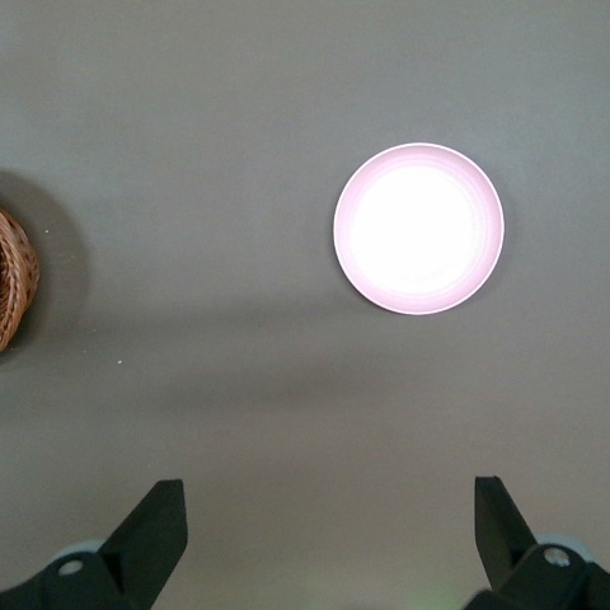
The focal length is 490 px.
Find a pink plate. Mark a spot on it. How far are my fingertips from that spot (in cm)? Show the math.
Where the fingertips would meet: at (330, 486), depth ≈ 16.4 cm
Pink plate: at (418, 229), depth ≈ 58.3 cm
Ahead = object depth − fingertip depth = 58.3 − 16.4 = 41.9 cm
Right of the fingertips ≈ 7.7 cm
Down from the fingertips ≈ -15.2 cm
Total distance = √(ahead² + right² + down²) = √(41.9² + 7.7² + (-15.2)²) = 45.2 cm
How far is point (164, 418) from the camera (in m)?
0.64
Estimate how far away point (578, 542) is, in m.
0.65
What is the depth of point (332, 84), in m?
0.57
